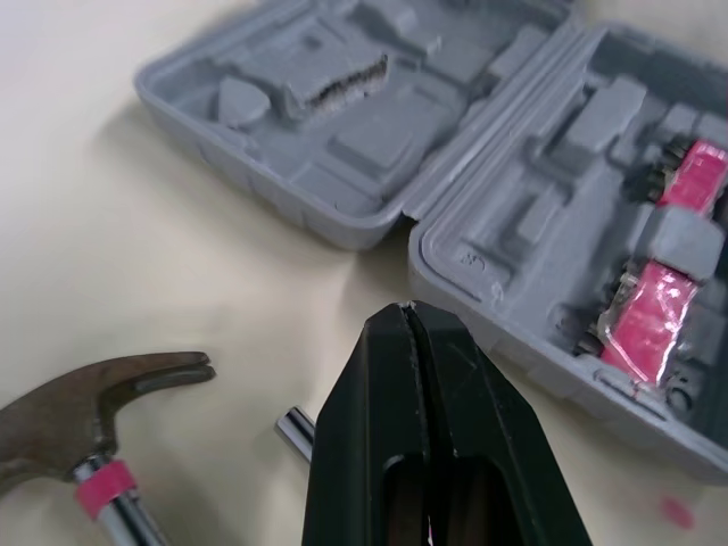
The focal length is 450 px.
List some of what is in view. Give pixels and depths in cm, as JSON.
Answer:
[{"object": "hammer", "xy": [98, 404], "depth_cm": 11.8}]

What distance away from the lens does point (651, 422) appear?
0.401ft

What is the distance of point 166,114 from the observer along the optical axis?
0.553ft

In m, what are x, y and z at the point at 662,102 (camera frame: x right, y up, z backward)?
(0.151, 0.086, -0.228)

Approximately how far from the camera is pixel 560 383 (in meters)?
0.134

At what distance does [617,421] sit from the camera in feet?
0.428

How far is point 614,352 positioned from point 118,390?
146 mm

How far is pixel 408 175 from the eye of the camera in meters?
0.180

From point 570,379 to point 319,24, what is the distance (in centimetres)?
20.8

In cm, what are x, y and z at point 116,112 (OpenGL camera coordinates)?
(-10.8, 6.9, -19.3)

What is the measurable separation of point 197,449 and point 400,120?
15.3 centimetres

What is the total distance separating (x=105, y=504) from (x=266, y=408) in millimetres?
45

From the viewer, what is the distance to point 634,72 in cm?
23.2

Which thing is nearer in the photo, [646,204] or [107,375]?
[107,375]

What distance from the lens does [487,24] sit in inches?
9.85

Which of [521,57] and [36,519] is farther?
[521,57]

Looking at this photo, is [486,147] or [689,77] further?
[689,77]

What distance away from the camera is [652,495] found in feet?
0.422
